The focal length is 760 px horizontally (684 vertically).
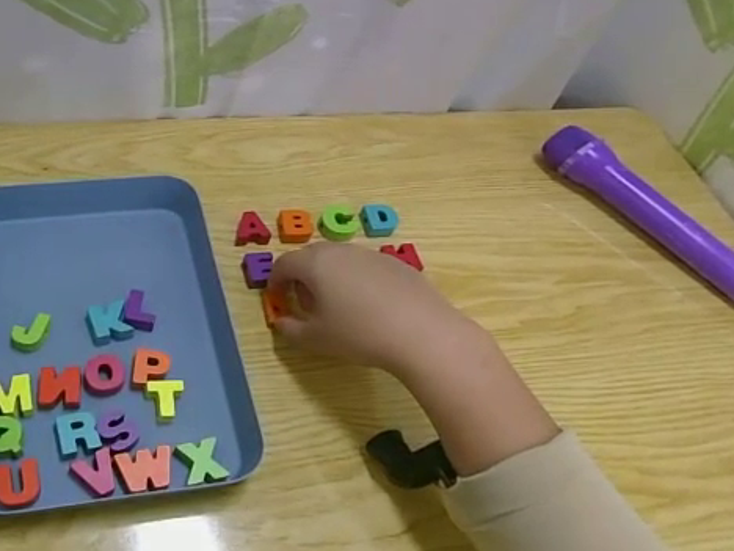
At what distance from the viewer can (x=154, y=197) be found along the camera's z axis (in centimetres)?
61.4

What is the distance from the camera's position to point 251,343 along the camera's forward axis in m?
0.592

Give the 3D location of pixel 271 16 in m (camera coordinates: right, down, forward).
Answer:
(-0.075, -0.237, 0.611)

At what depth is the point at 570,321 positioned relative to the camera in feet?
2.242

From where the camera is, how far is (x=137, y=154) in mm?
660

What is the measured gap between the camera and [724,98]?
792mm

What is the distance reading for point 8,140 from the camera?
63.1 cm

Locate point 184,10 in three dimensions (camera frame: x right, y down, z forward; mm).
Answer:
(-138, -230, 564)

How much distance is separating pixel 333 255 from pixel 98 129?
291mm

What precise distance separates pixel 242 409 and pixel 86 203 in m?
0.221

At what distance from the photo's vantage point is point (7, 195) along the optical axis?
22.51 inches

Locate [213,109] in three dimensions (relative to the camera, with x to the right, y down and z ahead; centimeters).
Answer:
(-14.3, -17.5, 70.8)

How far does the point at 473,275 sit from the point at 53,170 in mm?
373

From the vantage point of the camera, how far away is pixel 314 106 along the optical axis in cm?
73.7

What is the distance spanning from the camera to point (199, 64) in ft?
2.098
